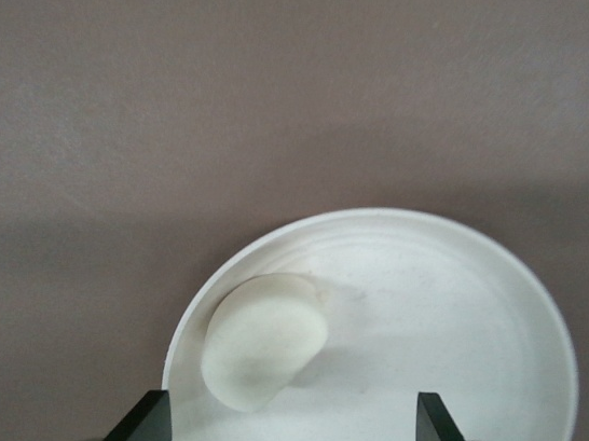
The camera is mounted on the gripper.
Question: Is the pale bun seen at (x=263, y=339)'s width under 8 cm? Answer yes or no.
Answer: yes

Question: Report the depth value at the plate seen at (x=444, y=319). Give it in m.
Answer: 0.213 m

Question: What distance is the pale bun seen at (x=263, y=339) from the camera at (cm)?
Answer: 18.8 cm

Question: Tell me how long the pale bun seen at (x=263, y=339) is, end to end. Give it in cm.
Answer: 7.3 cm

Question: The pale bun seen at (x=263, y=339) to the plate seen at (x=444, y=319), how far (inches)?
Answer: 3.6 in

